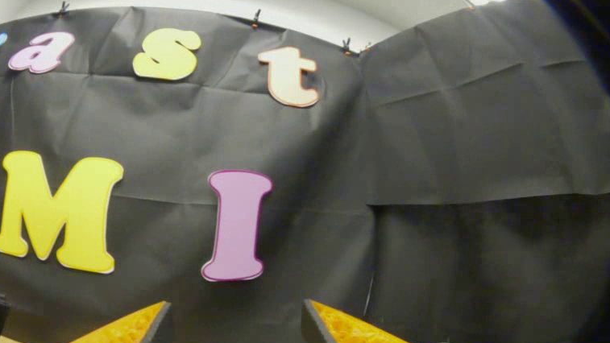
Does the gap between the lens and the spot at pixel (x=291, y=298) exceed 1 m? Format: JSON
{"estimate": false}
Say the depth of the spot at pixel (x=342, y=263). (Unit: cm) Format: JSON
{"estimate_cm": 73.2}
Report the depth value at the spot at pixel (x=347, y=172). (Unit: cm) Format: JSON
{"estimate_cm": 81.8}
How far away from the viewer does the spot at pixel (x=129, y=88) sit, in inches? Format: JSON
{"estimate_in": 22.2}
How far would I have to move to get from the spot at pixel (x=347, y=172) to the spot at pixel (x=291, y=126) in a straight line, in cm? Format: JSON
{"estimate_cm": 24.0}
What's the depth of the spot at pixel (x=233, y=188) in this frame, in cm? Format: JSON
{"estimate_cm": 64.7}
